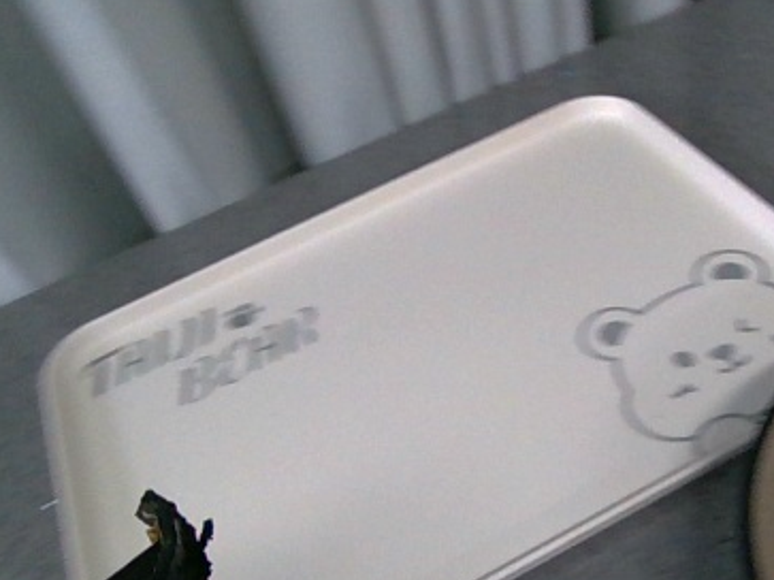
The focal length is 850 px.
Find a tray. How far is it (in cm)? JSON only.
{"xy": [427, 387], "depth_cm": 43.2}
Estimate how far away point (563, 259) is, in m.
0.48
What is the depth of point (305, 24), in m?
0.50
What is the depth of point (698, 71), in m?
0.57
